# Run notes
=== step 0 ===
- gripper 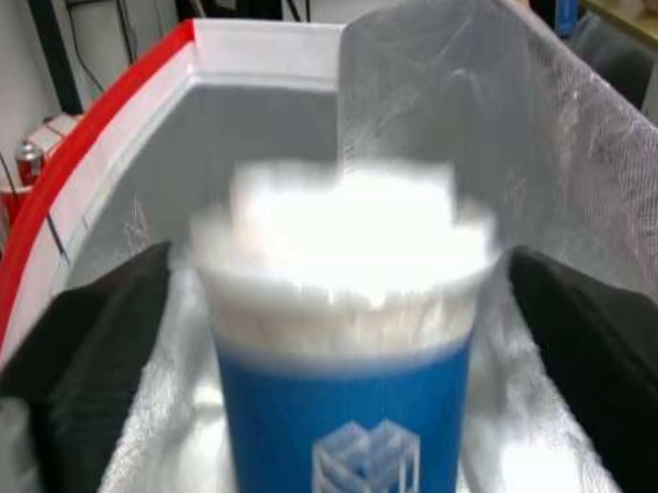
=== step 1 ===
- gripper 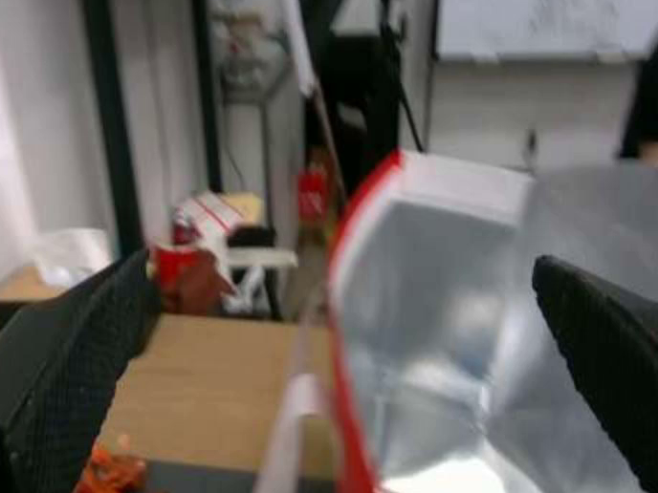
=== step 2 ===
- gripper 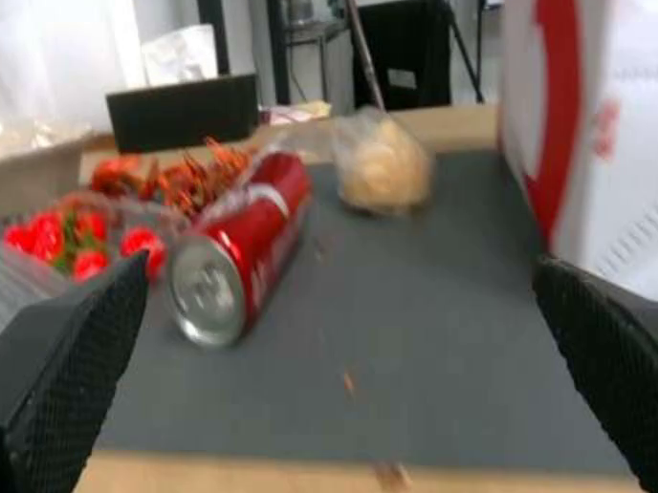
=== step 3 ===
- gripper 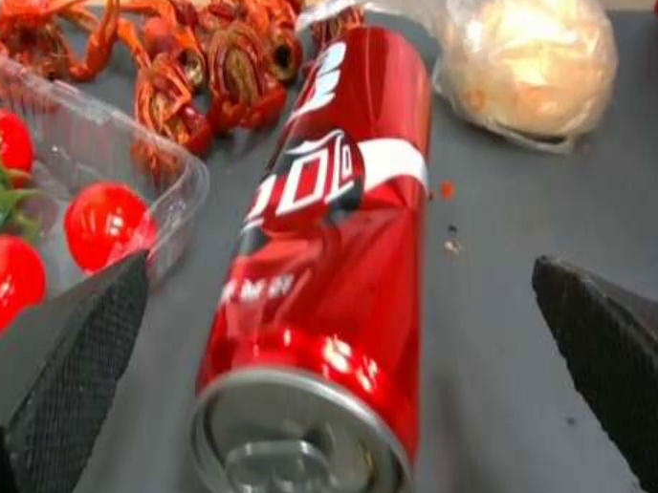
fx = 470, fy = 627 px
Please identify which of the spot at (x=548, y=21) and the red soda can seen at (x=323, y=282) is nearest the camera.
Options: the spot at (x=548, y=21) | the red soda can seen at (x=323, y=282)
the red soda can seen at (x=323, y=282)

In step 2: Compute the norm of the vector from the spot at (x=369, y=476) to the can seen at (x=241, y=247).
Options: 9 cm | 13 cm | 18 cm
13 cm

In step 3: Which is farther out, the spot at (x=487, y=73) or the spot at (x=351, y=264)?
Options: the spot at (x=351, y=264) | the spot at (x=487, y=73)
the spot at (x=487, y=73)

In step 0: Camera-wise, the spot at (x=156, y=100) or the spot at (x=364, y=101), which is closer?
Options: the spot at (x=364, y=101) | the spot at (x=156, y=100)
the spot at (x=156, y=100)

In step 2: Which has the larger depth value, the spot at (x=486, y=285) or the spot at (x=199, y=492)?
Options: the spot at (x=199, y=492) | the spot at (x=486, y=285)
the spot at (x=486, y=285)

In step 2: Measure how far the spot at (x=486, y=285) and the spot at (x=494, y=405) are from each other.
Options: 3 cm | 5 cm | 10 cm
10 cm

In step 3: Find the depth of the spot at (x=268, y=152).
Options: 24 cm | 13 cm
24 cm

